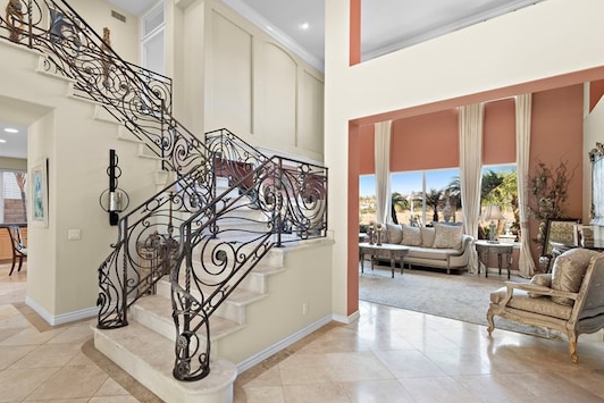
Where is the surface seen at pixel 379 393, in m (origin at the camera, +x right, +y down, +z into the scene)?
(0.61, 1.53, 2.32)

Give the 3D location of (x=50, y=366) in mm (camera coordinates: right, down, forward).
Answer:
(-2351, 1538, 2474)

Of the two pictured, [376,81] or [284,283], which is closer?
[284,283]

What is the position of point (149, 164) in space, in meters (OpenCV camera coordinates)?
(-2.39, -0.58, 4.37)

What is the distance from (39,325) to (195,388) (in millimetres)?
2984

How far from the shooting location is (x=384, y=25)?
283 inches

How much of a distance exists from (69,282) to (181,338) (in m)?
2.62

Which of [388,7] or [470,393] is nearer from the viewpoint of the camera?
[470,393]

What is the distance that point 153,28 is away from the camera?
19.8 feet

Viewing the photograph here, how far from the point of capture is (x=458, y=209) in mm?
7787

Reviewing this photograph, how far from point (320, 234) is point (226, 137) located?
2877mm

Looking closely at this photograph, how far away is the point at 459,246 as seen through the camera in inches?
273

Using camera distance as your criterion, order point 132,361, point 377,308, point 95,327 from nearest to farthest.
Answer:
point 132,361
point 95,327
point 377,308

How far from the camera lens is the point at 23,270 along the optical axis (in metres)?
6.35

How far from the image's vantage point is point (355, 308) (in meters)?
3.93

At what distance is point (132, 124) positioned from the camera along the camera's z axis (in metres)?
4.15

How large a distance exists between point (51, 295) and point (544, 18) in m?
6.02

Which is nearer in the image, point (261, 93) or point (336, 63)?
point (336, 63)

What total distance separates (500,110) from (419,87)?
5.15 m

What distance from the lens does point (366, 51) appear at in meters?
8.37

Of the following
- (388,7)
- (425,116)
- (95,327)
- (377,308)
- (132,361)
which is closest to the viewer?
(132,361)

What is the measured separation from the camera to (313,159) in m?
8.60

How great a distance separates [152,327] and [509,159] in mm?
7902
